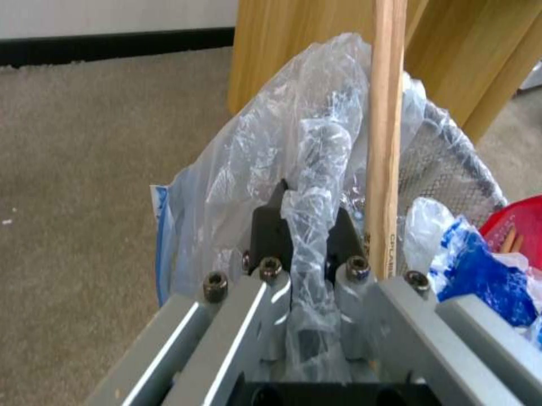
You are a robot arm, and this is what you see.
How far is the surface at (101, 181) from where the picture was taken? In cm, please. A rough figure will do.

Close to 51 centimetres.

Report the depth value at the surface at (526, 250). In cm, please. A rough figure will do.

It's roughly 18 centimetres from the lens.

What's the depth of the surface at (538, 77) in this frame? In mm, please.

About 1360 millimetres.

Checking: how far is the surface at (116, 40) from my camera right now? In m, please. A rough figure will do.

Roughly 0.70 metres.

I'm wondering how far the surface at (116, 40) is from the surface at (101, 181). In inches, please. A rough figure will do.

About 14 inches apart.

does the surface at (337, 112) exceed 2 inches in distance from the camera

yes

